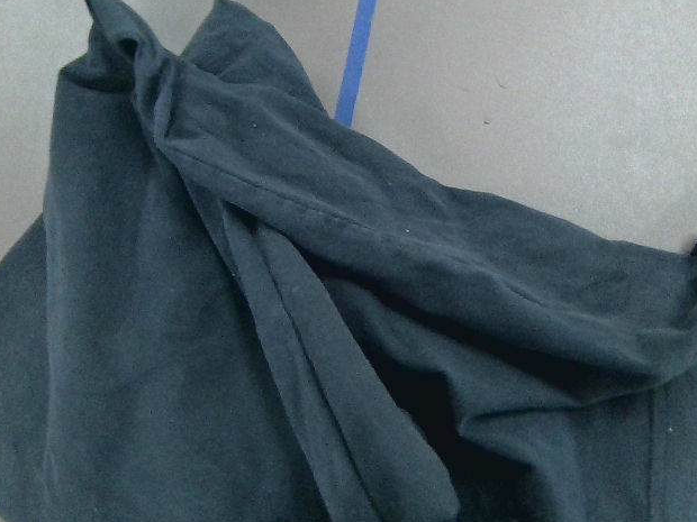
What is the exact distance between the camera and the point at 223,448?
0.20 m

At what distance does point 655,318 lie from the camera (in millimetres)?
218

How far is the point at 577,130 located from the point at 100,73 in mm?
229

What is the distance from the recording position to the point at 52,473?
0.20 meters

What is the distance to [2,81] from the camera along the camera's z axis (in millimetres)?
326

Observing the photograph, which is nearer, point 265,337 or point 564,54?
point 265,337

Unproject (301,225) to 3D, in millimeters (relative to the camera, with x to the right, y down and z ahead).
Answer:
(-18, -14, 202)

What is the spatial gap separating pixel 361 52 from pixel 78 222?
6.67 inches

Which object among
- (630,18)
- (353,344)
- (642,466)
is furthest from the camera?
(630,18)

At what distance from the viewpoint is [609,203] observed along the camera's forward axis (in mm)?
246

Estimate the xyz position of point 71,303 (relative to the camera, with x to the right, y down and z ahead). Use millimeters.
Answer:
(-112, 17, 210)

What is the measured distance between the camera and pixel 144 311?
0.21 m

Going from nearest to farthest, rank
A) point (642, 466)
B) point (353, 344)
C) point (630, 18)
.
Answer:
point (353, 344) → point (642, 466) → point (630, 18)

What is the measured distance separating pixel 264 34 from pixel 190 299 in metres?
0.14

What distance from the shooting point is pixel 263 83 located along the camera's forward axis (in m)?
0.24

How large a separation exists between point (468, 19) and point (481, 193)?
0.10 m

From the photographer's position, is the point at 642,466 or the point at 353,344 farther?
the point at 642,466

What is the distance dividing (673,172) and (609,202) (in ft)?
0.11

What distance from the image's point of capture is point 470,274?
192 mm

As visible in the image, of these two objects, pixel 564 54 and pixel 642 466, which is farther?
pixel 564 54

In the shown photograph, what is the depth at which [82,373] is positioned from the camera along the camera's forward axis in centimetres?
20.3

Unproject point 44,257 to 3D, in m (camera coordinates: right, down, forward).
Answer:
(-0.140, -0.002, 0.239)

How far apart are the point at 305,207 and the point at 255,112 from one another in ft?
0.17
